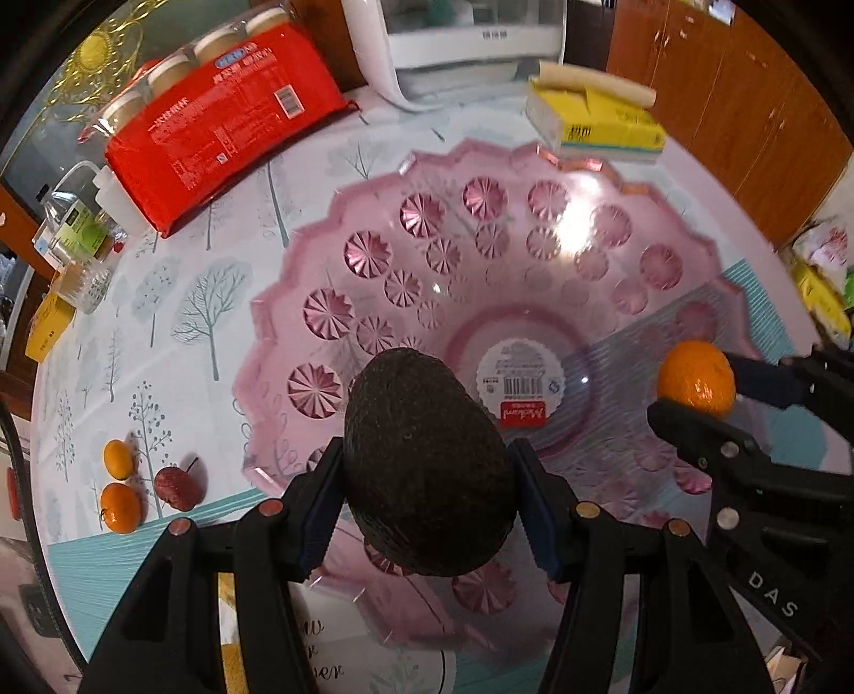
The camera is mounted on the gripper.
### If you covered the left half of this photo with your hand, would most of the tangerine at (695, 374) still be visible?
Yes

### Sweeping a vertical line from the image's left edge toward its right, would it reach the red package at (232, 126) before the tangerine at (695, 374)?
Yes

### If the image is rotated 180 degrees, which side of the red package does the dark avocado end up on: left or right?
Left

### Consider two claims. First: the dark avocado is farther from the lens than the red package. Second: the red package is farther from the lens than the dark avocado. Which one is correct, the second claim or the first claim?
The second claim

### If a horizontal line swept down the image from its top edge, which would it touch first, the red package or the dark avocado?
The red package

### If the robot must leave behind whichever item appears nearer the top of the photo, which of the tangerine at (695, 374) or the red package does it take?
The tangerine

